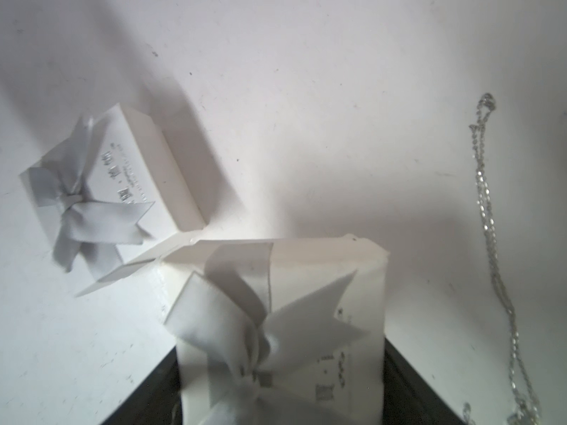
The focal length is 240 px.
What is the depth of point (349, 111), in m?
0.145
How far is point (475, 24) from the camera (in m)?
0.137
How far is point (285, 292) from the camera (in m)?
0.073
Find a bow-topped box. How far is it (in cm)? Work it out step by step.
Pixel: (275, 317)
Edge pixels: (169, 330), (383, 330)
Apparent span = 383 - 169 = 214 px
Real span ≈ 6.8 cm
Depth = focal length · real span / apparent span = 240 · 6.8 / 214 = 7.6 cm
